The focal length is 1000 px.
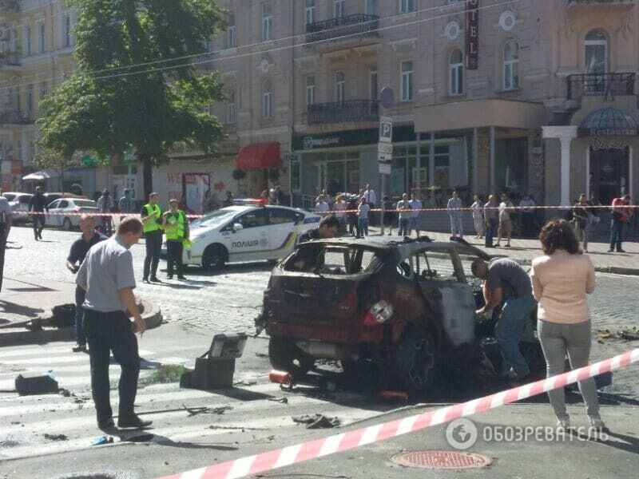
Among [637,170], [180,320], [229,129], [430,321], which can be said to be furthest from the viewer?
[229,129]

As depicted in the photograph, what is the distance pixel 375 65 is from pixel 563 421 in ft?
114

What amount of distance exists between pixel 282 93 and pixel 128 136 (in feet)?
25.5

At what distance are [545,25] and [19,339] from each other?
24.8 meters

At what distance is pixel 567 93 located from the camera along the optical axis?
1330 inches

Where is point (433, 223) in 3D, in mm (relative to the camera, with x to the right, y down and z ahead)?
(3965, -570, 34781)

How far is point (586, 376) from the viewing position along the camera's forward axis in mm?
7070

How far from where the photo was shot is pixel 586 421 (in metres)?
8.20

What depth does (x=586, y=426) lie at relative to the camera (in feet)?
26.0

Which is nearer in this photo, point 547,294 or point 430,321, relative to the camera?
point 547,294

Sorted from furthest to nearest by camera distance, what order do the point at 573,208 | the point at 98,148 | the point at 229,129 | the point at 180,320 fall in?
the point at 229,129, the point at 98,148, the point at 573,208, the point at 180,320

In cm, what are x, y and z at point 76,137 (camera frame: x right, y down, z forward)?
(-1016, -425, 4172)

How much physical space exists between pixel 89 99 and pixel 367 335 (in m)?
34.5

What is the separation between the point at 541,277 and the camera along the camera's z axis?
7852 millimetres

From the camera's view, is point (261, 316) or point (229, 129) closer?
point (261, 316)

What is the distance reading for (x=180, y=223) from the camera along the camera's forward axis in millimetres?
20453

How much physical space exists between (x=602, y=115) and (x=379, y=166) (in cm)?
1127

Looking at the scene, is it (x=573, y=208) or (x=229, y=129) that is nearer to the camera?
(x=573, y=208)

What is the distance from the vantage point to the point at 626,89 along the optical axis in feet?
108

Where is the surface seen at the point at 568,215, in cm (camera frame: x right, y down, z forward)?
(698, -66, 2803)

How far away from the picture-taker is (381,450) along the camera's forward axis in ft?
23.3

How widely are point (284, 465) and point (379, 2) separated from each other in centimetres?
3659

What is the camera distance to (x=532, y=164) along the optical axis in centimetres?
3441
